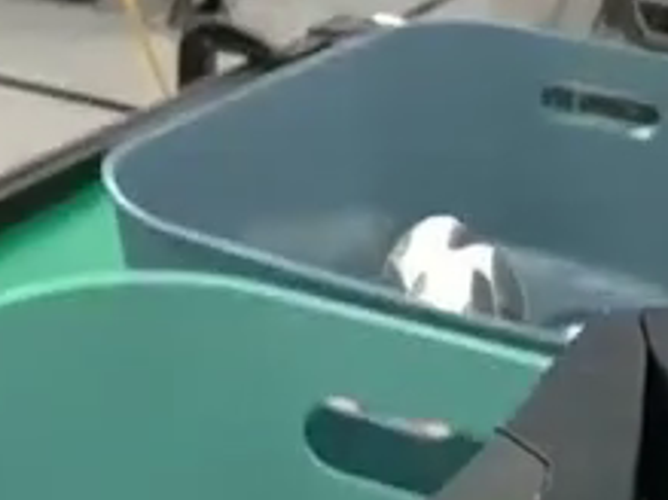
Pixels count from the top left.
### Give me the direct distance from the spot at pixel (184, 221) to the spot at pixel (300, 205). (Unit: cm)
7.8 cm

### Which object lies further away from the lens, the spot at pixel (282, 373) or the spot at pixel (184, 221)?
the spot at pixel (184, 221)

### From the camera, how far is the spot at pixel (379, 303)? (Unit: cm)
23.1 cm

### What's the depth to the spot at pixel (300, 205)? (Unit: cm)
40.1 cm

